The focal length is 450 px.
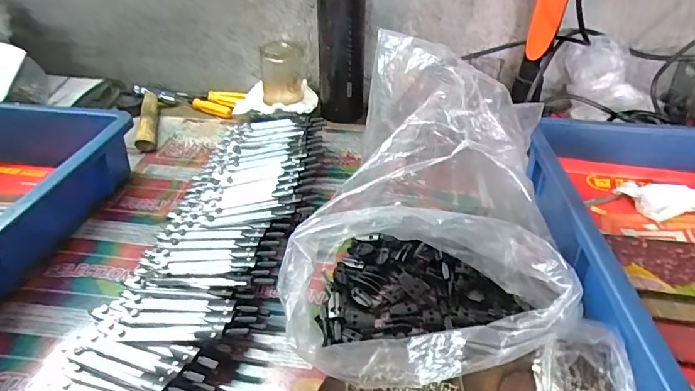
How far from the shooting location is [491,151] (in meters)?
0.365

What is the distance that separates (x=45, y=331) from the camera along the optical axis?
1.198ft

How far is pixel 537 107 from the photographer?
1.471 feet

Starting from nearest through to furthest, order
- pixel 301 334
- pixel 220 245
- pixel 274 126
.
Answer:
pixel 301 334
pixel 220 245
pixel 274 126

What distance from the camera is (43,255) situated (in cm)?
41.5

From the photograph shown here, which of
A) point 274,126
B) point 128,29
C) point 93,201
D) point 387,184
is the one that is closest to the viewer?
point 387,184

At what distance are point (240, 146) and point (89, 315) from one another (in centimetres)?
25.8

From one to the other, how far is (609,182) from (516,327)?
296mm

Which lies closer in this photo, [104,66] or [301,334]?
[301,334]

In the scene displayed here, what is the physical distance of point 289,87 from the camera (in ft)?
2.138

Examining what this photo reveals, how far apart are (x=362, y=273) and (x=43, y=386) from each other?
10.09 inches

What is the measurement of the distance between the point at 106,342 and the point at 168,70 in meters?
0.493

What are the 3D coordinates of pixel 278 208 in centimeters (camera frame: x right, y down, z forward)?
(-6.7, 1.2, 43.6)

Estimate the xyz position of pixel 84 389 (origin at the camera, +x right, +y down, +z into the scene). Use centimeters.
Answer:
(-18.9, 13.9, 32.4)

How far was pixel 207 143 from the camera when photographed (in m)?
0.608

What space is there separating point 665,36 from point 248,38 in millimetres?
587

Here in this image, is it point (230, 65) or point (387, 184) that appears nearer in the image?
point (387, 184)

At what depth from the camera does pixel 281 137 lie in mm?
555

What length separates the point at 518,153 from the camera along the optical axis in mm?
369

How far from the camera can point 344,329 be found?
360 millimetres

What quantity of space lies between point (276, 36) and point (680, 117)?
0.576 metres

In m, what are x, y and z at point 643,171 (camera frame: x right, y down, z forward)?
(0.355, -0.028, 0.541)

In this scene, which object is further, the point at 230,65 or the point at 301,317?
the point at 230,65
